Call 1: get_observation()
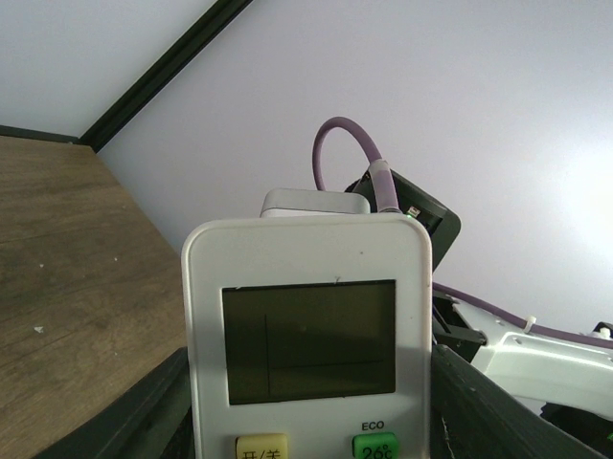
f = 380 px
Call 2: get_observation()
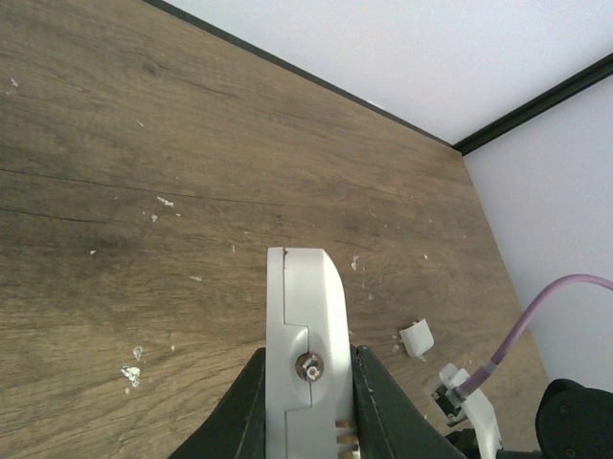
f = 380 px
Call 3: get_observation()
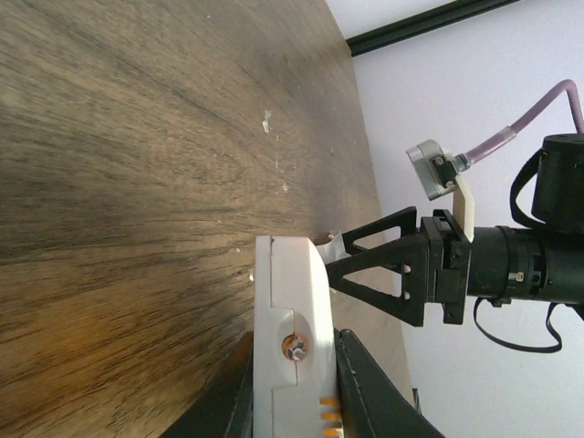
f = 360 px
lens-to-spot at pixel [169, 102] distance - 14.5 cm
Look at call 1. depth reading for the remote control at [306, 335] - 8.3 cm
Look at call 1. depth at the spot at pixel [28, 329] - 36.7 cm
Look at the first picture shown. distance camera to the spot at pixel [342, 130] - 67.9 cm
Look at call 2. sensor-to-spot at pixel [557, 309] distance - 75.8 cm
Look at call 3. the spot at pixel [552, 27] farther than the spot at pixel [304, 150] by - 33.3 cm
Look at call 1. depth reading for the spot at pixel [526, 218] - 65.5 cm
